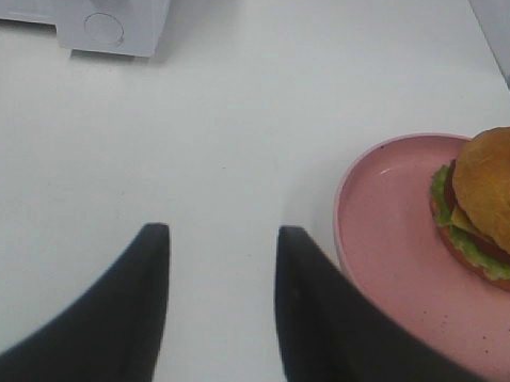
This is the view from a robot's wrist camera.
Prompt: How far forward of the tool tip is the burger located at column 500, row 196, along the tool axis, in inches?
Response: 6.5 inches

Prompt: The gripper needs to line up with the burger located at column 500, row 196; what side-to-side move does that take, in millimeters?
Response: 158 millimeters right

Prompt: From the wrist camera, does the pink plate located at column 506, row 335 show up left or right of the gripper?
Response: right

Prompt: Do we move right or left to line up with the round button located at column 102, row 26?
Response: left

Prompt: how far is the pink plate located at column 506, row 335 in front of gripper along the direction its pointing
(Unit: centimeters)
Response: 15.7 centimeters

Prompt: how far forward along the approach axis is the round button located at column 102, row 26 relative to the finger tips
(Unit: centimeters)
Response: 34.3 centimeters

